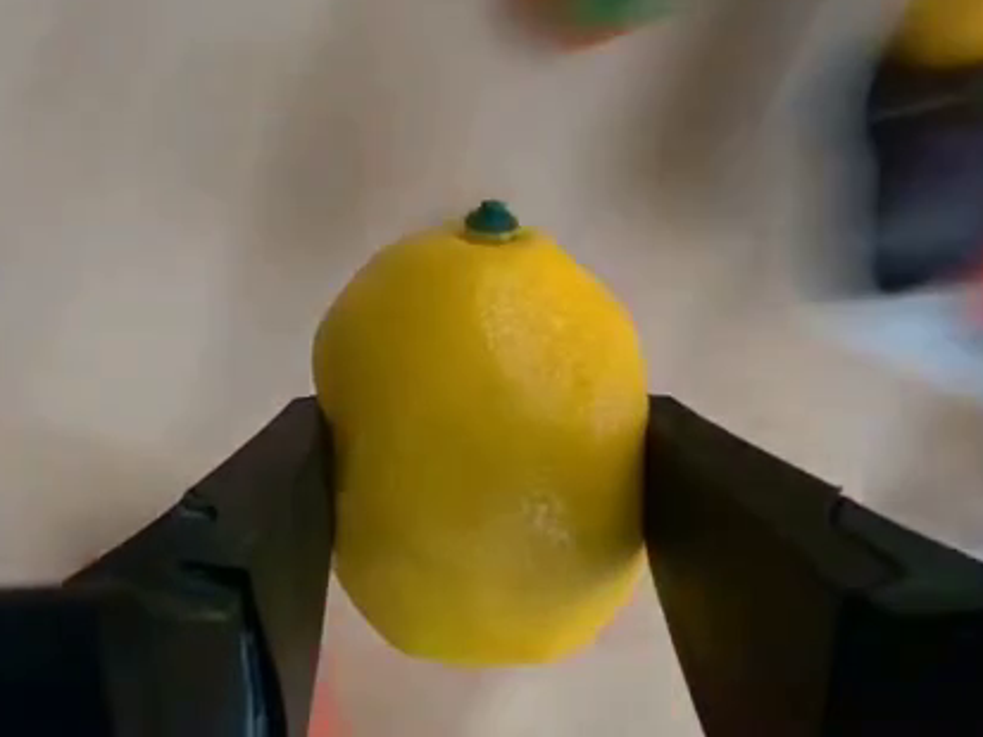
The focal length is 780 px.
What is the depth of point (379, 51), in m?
0.214
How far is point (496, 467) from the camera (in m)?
0.089
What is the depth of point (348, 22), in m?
0.211
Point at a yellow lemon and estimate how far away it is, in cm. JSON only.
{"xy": [474, 443], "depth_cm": 8.9}
